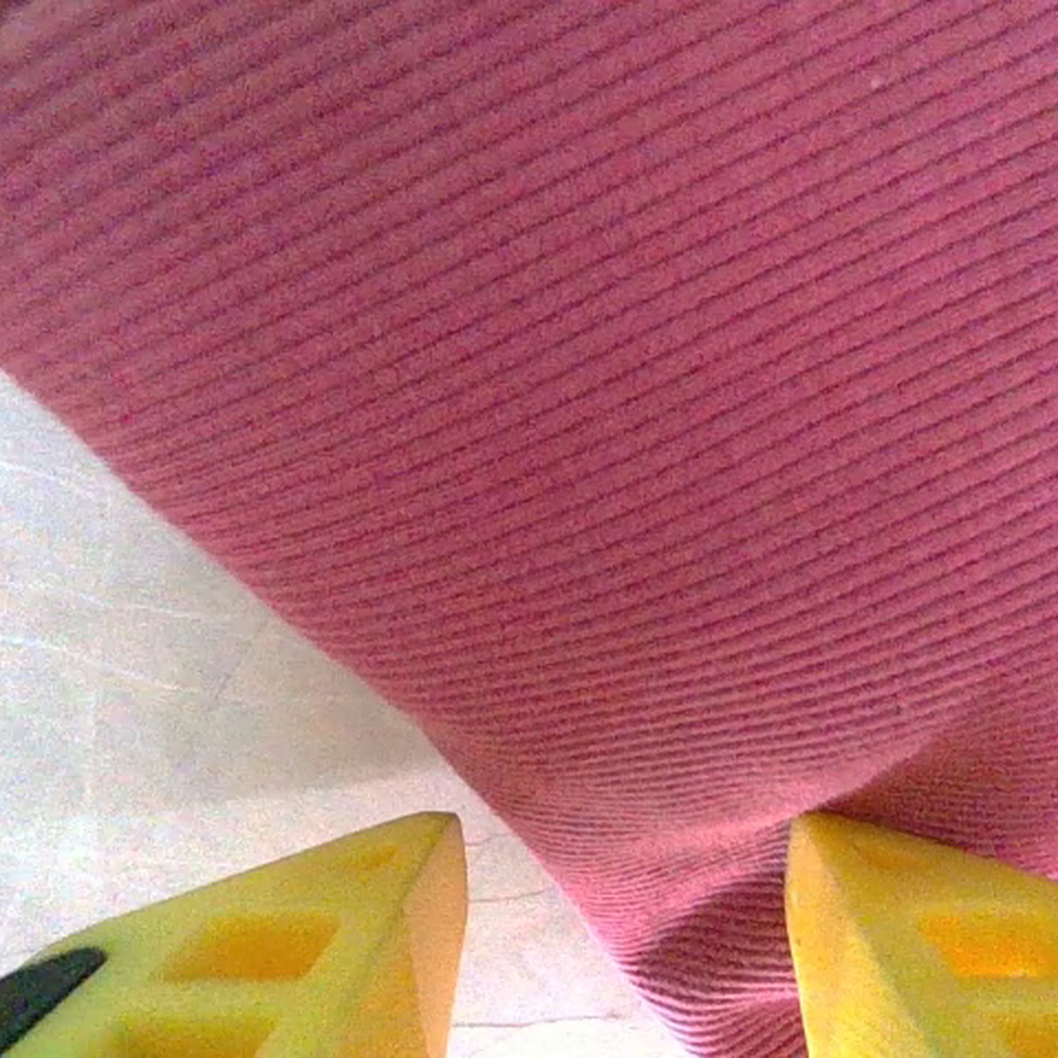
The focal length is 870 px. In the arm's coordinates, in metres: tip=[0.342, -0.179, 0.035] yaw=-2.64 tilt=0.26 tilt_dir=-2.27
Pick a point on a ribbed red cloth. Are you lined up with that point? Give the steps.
Ribbed red cloth: pixel (768, 413)
Going straight down, the gripper lands at: (627, 859)
Error right in the picture: about 0.004 m
Error up in the picture: about 0.053 m
Picture right, in the arm's axes = (cos(yaw), sin(yaw)) = (cos(-2.64), sin(-2.64)) = (-0.877, -0.481)
Picture up, in the arm's axes = (-sin(yaw), cos(yaw)) = (0.481, -0.877)
Move = error right * picture right + error up * picture up = 0.004 * (-0.877, -0.481) + 0.053 * (0.481, -0.877) = (0.022, -0.048) m
Target = tip + move = (0.342, -0.179) + (0.022, -0.048) = (0.364, -0.227) m
Distance to move = sqrt(0.022^2 + (-0.048)^2) = 0.053 m
Lined up (within 0.02 m)? 0.053 >= 0.02, so no
